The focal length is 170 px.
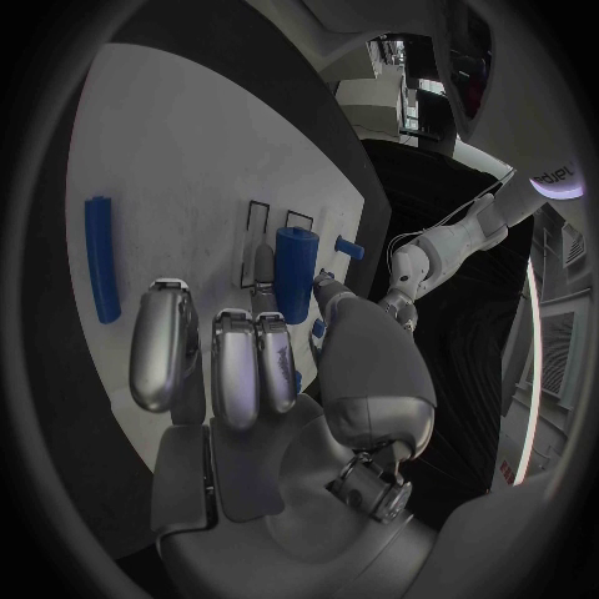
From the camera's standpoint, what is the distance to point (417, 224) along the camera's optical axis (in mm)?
1046

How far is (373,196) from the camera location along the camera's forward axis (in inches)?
13.75

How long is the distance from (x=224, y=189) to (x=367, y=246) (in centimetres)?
40.8

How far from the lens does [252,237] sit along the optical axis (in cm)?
12.1

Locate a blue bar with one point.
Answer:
(100, 256)

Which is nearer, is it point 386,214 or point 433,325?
point 386,214

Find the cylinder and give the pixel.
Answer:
(295,276)

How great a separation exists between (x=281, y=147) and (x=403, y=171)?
143.4cm

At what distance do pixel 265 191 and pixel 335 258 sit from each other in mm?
163

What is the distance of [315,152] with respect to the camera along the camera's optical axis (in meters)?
0.15

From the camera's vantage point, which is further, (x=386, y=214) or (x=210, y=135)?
(x=386, y=214)

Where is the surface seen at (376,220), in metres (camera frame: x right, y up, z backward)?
(0.227, 0.178, -0.422)

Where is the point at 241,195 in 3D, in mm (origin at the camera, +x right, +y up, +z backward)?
(-40, 62, -112)

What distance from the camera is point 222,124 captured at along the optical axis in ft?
0.27

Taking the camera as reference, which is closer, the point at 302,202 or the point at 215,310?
the point at 215,310

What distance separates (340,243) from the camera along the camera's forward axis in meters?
0.24

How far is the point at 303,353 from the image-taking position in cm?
30.8

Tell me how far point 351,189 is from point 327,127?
10.2 centimetres

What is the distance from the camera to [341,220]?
238 mm
